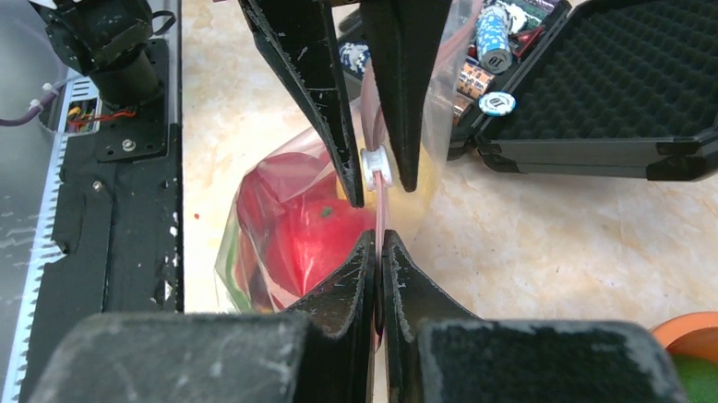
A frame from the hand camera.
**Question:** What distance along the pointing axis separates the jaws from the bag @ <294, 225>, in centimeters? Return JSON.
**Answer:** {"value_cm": 4}

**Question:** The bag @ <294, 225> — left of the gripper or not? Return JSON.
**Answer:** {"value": true}

